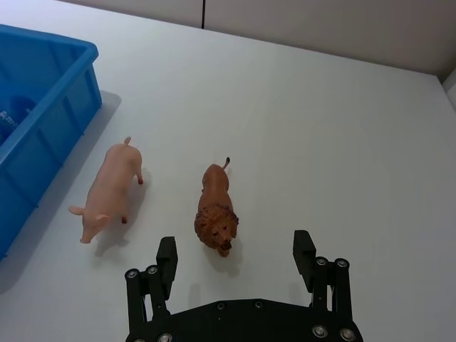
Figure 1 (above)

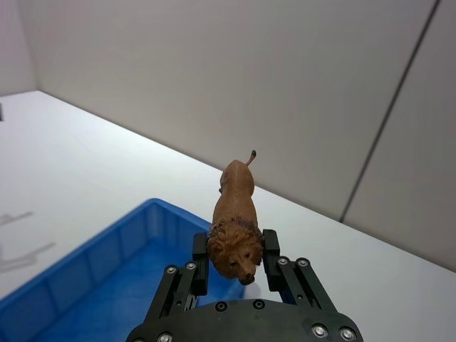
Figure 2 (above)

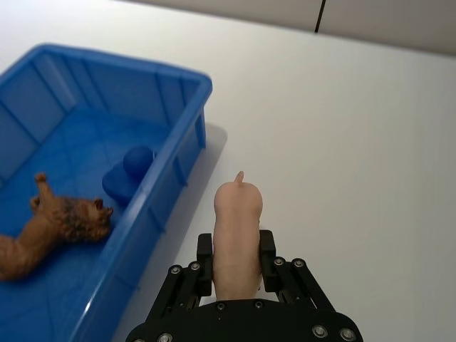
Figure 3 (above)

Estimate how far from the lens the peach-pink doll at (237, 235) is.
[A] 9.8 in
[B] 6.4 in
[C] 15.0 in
B
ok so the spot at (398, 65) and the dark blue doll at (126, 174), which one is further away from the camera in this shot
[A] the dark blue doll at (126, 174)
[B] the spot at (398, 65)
B
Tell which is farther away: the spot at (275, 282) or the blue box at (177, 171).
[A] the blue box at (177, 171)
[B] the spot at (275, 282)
A
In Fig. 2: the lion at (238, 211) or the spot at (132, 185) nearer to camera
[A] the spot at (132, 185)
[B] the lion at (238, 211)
B
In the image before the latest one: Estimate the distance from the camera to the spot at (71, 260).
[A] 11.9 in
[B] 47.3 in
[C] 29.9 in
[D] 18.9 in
A
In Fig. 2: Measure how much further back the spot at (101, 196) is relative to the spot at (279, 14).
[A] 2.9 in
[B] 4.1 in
A
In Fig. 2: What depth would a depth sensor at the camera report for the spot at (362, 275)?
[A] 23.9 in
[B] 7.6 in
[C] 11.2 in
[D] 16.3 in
D
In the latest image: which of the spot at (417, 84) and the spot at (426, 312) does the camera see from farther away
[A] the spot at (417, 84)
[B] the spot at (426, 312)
A
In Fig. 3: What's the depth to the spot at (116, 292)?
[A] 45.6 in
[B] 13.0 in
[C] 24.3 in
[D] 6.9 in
D
